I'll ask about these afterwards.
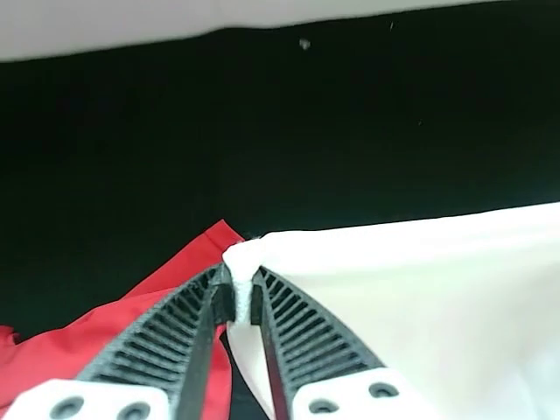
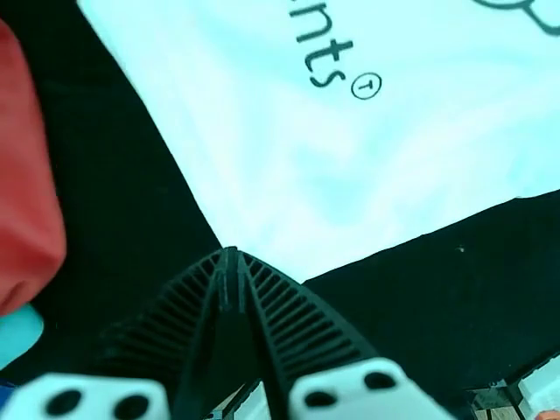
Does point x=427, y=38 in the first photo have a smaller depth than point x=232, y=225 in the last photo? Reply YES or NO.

NO

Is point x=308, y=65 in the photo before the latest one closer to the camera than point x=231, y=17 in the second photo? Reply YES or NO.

NO

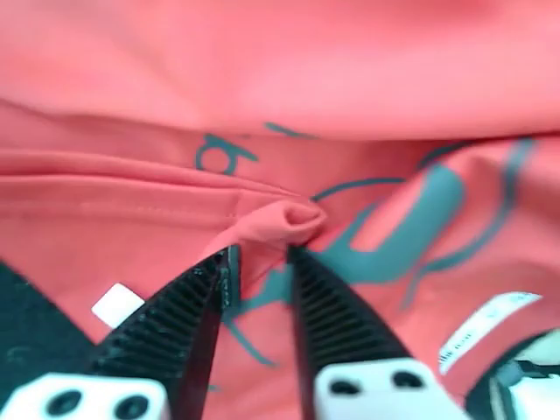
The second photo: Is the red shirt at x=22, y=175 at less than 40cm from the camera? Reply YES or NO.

YES

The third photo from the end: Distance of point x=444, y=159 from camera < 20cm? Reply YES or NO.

NO

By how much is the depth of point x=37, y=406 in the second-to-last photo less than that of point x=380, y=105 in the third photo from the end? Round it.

27cm

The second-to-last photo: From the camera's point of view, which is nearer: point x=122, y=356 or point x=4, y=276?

Point x=122, y=356

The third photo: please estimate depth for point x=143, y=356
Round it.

~9cm

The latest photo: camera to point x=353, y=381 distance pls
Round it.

~8cm

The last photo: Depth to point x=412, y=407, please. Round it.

~7cm

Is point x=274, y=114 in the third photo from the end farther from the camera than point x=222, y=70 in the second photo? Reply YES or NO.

YES

